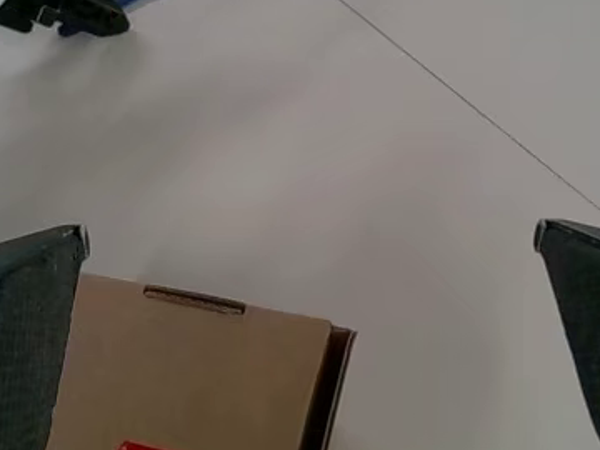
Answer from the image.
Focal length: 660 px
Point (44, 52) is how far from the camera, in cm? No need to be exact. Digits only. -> 45
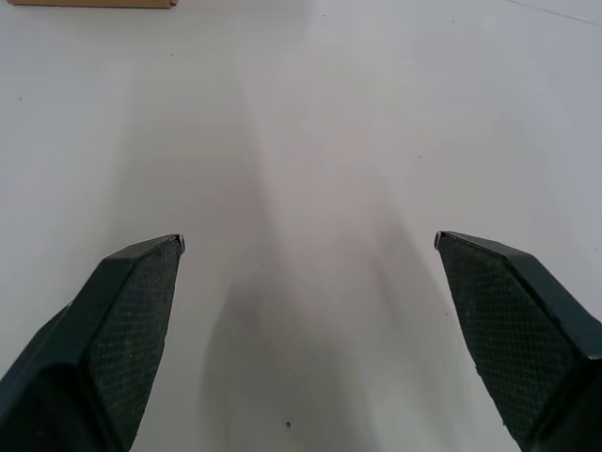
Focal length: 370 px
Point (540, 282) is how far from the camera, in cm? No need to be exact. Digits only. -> 7
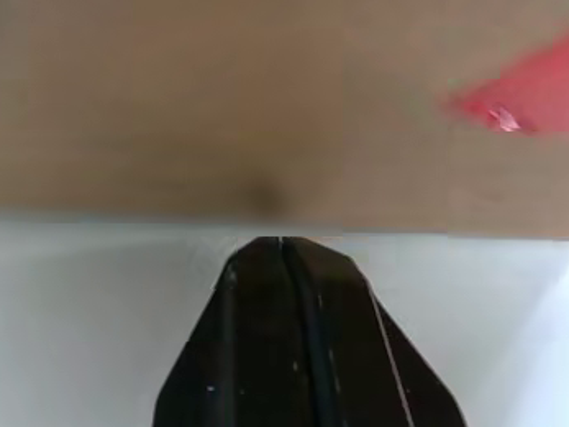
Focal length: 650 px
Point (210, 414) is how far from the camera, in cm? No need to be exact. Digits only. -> 6
